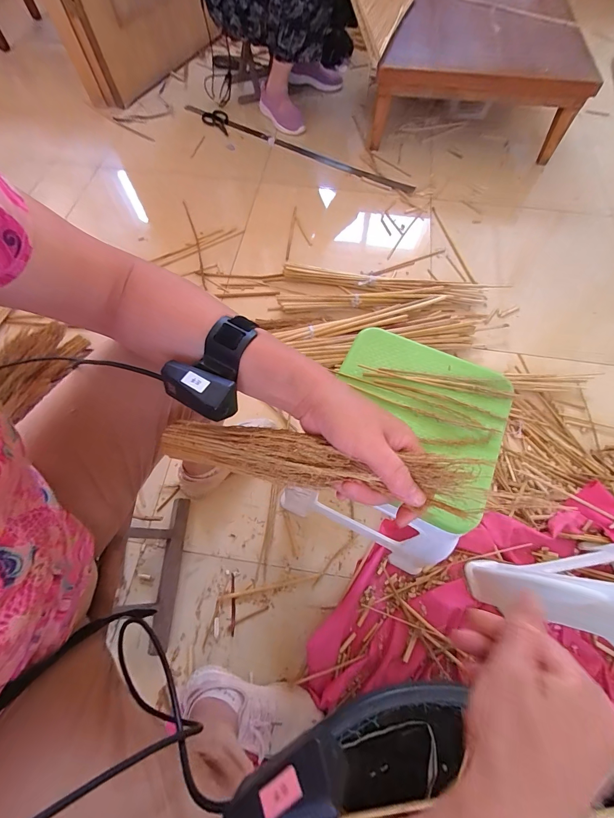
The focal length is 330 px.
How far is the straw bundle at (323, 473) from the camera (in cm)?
29.5
